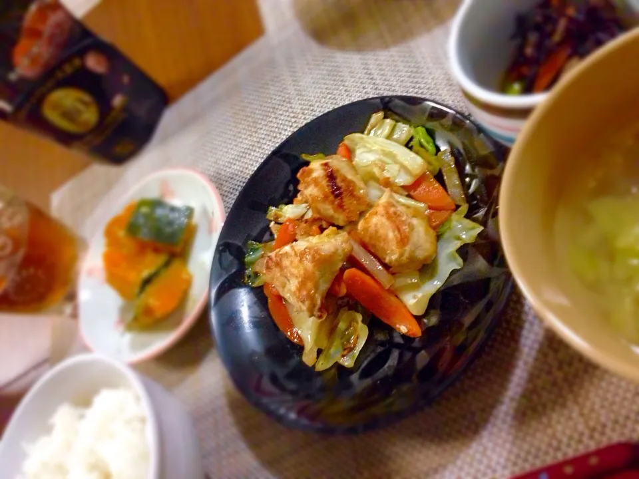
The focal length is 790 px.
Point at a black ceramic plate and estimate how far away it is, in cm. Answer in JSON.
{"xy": [386, 349], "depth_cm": 45.2}
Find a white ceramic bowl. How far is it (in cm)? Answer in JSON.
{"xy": [199, 264], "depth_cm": 59.3}
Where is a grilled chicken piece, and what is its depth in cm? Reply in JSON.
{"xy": [307, 269], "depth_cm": 43.9}
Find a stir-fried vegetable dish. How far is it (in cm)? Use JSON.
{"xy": [363, 241], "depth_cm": 46.1}
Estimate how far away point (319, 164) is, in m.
0.458
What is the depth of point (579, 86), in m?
0.337
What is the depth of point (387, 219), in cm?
44.6
